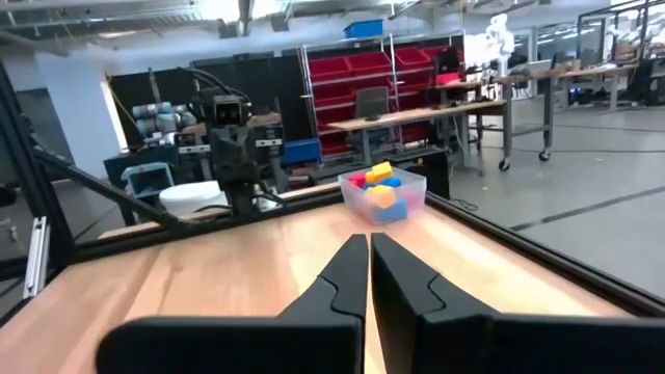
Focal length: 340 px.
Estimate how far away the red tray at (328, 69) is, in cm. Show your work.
Real size ≈ 49.1 cm
Opposite edges: (310, 71), (349, 66)
Size in pixels = √((349 - 310)² + (71 - 66)²) = 39 px
Depth = focal length × real size / size in pixels = 340 × 49.1 / 39 = 428.1 cm
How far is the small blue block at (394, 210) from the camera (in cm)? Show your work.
Real size ≈ 6.5 cm
Opposite edges: (374, 215), (407, 207)
Size in pixels = √((407 - 374)² + (215 - 207)²) = 34 px
Depth = focal length × real size / size in pixels = 340 × 6.5 / 34 = 65.0 cm
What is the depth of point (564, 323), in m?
0.036
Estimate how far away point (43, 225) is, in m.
0.621
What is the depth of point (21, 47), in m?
4.313
